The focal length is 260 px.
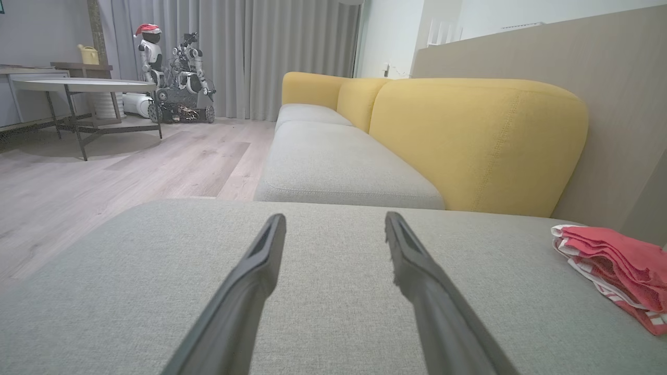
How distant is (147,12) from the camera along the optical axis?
289.4 cm

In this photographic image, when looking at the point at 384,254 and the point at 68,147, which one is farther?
the point at 68,147

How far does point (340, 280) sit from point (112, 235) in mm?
342

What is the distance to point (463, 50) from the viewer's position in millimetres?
1268

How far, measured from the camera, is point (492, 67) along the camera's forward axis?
1.078 metres

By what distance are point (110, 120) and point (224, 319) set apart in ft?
11.087

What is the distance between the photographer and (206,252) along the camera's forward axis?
33.8 cm

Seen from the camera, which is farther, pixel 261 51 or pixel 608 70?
pixel 261 51

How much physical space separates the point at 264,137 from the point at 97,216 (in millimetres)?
1767

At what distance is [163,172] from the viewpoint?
1515 millimetres

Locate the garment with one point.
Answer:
(620, 271)

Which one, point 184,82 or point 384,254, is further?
point 184,82

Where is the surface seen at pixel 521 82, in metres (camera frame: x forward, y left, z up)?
(0.668, -0.506, 0.316)

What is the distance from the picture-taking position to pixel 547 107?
62.4 centimetres

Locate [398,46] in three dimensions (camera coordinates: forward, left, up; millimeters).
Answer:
(2026, -520, 1235)

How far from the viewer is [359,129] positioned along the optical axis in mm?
1542

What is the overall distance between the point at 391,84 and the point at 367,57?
1.690m

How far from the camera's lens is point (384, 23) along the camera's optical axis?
92.93 inches

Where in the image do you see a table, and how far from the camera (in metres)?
(84, 86), 1.443 metres
